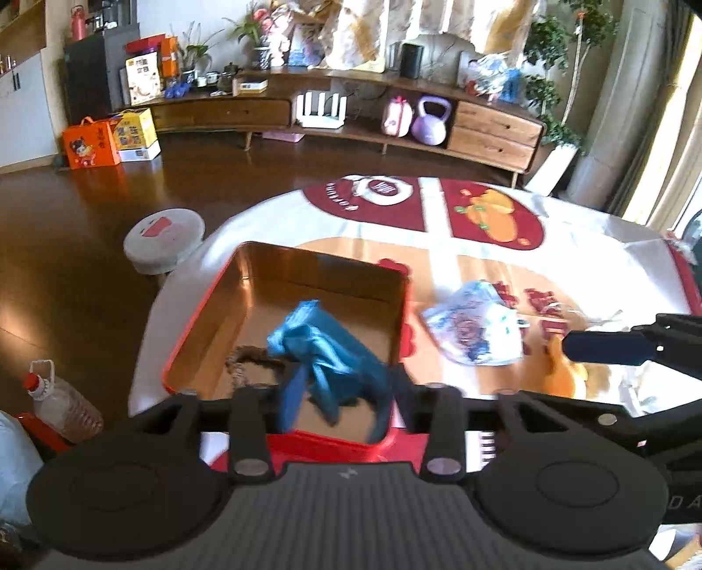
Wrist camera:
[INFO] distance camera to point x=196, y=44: 57.0 inches
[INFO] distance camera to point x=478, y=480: 1.9 inches
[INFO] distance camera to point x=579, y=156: 60.3 inches
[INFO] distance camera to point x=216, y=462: 9.2 inches
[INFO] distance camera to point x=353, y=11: 47.6 inches
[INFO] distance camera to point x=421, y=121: 59.7 inches
